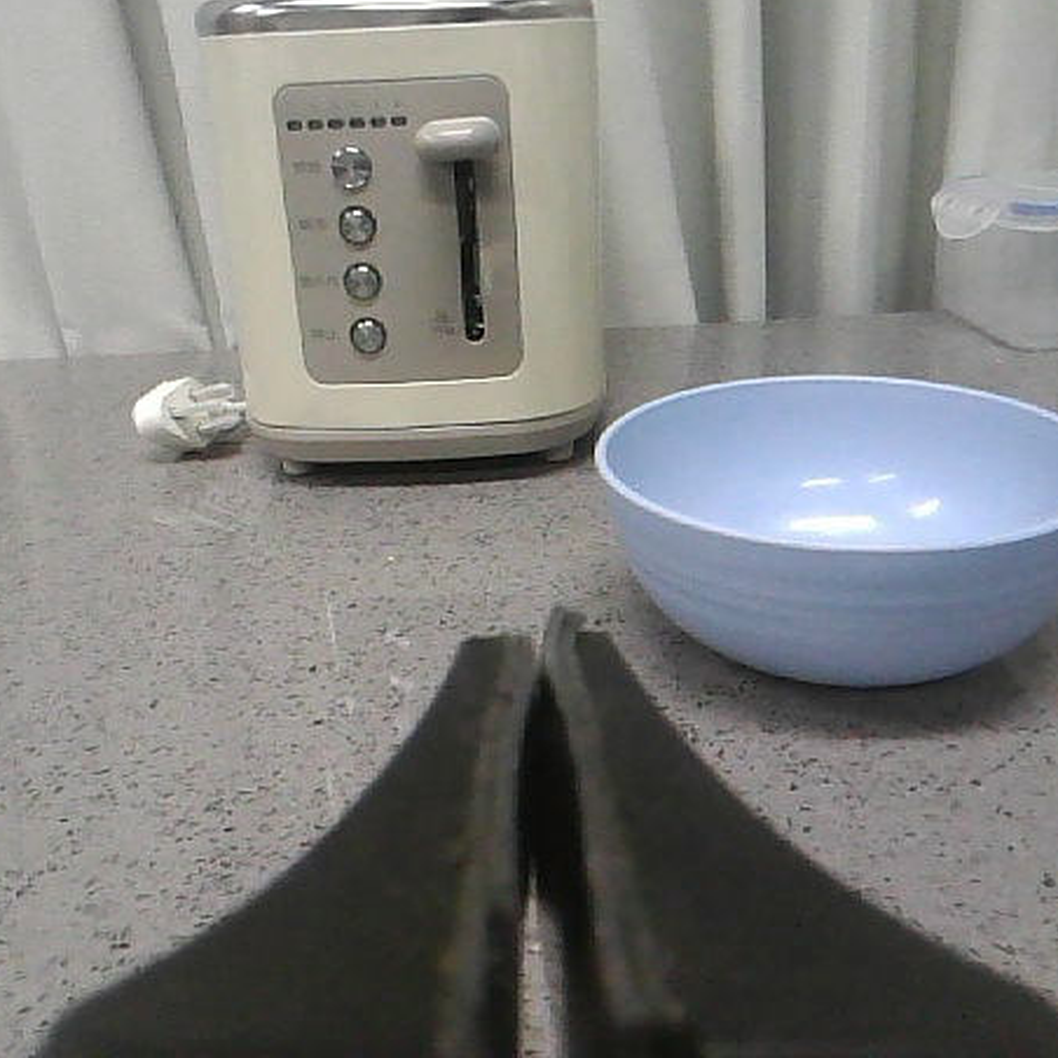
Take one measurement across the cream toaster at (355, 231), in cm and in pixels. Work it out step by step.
Physical size ≈ 14.1 cm
Edge pixels: (225, 236), (597, 224)
Size in the image = √((597 - 225)² + (236 - 224)²) = 372 px
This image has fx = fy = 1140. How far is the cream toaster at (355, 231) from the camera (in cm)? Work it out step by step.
Distance = focal length × physical size / size in the image = 1140 × 14.1 / 372 = 43.2 cm
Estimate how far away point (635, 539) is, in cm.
29.3
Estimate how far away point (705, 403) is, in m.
0.368
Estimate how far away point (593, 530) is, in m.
0.409
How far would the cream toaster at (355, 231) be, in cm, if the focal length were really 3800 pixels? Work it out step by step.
Distance = focal length × physical size / size in the image = 3800 × 14.1 / 372 = 144.0 cm
